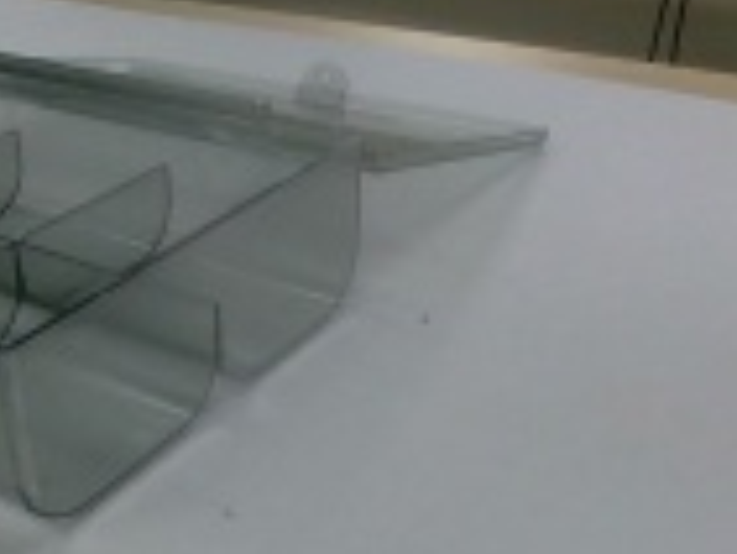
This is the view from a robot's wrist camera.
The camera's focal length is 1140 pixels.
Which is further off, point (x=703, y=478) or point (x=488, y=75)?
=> point (x=488, y=75)
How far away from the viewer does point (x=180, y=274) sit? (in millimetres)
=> 224
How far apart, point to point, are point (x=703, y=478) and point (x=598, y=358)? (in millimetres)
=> 48
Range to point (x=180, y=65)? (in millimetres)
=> 483
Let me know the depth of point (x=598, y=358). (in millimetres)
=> 277
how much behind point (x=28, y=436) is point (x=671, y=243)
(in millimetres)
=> 140
